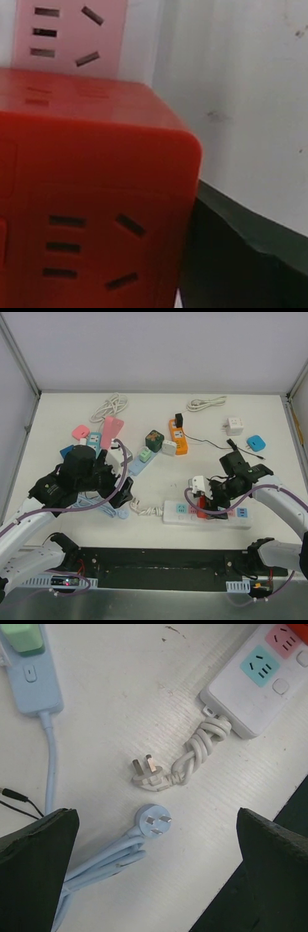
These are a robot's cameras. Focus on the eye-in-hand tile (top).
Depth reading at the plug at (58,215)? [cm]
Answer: Approximately 11.5 cm.
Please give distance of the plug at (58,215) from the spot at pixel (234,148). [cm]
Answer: About 11.2 cm.
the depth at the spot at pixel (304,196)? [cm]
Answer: About 22.5 cm.
